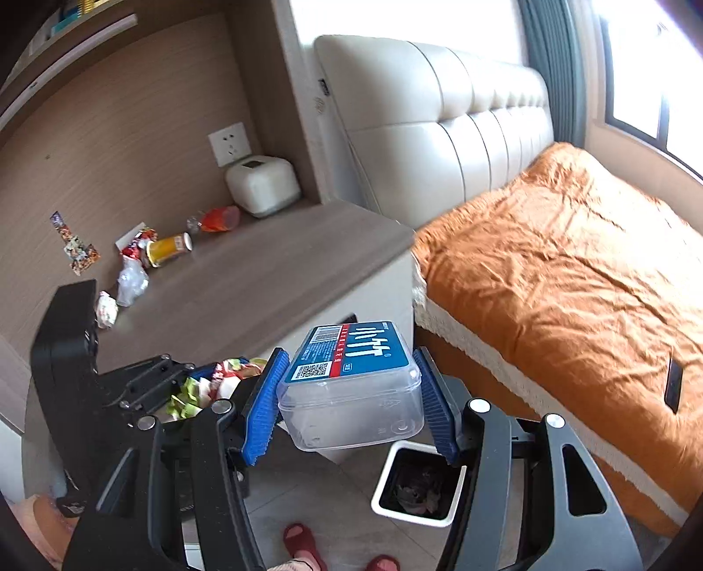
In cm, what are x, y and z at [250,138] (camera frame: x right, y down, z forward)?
(-23.3, -35.0, 52.5)

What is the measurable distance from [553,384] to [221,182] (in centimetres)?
90.6

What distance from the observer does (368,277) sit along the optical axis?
0.34 meters

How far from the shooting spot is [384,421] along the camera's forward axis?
9.5 cm

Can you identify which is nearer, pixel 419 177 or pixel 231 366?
pixel 231 366

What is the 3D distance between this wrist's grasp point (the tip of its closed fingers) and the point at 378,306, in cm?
29.6

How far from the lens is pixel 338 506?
699 millimetres

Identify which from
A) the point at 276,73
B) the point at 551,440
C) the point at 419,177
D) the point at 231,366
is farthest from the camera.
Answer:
the point at 419,177

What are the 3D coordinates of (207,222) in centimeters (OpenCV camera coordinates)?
(-27.8, -12.9, 45.9)

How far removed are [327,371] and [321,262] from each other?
0.889ft

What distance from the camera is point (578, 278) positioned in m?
0.57

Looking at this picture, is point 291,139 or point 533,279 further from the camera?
point 533,279

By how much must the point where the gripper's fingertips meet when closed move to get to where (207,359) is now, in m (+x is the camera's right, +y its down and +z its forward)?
(-0.166, 0.045, 0.143)

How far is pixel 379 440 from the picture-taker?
97mm

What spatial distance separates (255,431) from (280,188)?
0.47 m

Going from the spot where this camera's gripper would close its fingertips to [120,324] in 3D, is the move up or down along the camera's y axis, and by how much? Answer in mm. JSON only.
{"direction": "down", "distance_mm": 28}

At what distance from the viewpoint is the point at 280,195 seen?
0.48m

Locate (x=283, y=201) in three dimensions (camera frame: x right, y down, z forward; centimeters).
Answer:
(-13.1, -16.7, 48.9)

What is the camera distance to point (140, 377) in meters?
0.14

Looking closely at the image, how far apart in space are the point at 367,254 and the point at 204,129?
0.46m

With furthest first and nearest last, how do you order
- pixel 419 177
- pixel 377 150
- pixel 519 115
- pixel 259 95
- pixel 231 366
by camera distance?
pixel 519 115, pixel 419 177, pixel 377 150, pixel 259 95, pixel 231 366

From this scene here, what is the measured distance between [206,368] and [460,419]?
168 millimetres

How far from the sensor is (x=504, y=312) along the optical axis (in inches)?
22.17

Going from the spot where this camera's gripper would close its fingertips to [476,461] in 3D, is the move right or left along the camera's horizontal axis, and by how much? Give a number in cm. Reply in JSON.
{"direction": "right", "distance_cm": 3.1}

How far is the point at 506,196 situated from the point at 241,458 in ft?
3.63

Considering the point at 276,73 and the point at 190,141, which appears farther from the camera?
the point at 190,141

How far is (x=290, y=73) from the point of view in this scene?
0.31 metres
